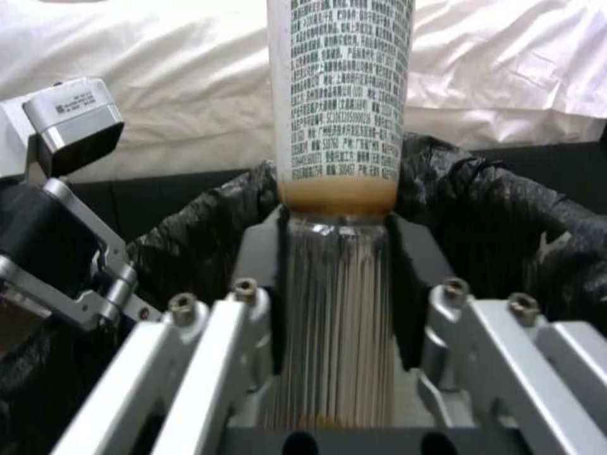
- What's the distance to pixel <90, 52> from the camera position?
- 469 millimeters, roughly.
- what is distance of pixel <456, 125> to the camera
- That's 541 millimeters.
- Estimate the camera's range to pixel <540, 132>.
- Roughly 561 millimeters.
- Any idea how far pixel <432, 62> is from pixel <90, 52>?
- That's roughly 547 millimeters.
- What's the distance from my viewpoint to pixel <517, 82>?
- I'd estimate 534 millimeters.
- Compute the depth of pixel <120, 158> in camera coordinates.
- 508 millimeters from the camera.
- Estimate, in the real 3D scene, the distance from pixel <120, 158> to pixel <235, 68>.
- About 223 millimeters.
